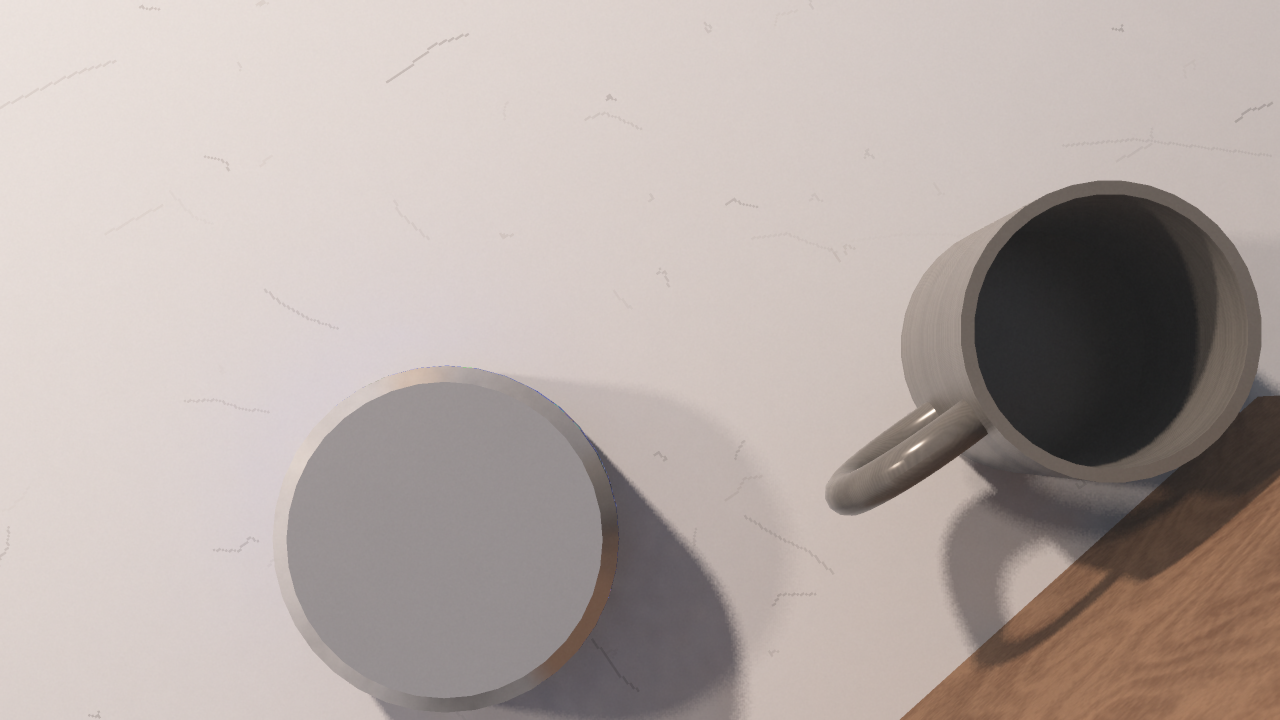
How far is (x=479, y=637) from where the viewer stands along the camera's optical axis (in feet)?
1.670

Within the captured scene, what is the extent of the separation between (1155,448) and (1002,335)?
0.076m

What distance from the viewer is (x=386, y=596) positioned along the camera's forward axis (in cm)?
50.9

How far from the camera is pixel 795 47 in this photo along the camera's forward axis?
1.805 ft

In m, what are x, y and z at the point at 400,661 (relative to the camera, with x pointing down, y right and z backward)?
(0.073, -0.058, -0.509)

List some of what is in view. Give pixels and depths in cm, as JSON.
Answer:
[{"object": "mug", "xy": [1070, 346], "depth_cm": 54.5}]

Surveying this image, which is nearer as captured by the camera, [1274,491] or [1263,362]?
[1274,491]

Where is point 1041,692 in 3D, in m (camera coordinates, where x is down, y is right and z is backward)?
(0.074, 0.089, -0.462)

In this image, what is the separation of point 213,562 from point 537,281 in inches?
4.39

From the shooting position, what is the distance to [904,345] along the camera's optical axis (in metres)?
0.542

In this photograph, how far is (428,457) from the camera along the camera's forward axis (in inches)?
20.09

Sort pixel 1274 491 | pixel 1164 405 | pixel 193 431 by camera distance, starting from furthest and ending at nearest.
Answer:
pixel 193 431
pixel 1164 405
pixel 1274 491

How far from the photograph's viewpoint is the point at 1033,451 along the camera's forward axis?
1.493ft

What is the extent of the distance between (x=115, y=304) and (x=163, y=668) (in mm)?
95

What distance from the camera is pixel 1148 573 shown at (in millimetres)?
480

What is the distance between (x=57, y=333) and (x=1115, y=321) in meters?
0.276

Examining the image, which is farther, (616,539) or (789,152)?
(789,152)

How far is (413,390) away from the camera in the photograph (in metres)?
0.511
